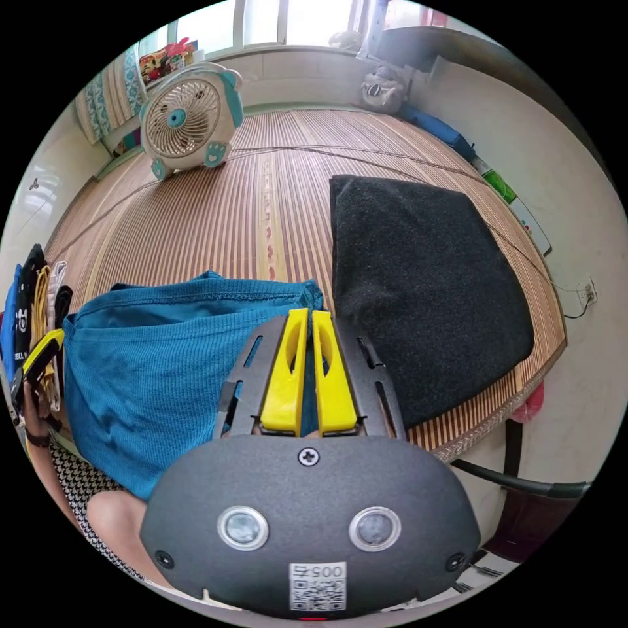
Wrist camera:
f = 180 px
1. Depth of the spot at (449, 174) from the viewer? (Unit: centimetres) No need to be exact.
40 centimetres
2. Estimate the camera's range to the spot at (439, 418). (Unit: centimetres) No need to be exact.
19 centimetres
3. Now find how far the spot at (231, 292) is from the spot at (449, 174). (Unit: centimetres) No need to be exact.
74 centimetres
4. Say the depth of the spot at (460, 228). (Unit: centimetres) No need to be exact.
23 centimetres
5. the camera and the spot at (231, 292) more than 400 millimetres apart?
nope
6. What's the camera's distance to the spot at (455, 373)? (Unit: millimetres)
166 millimetres
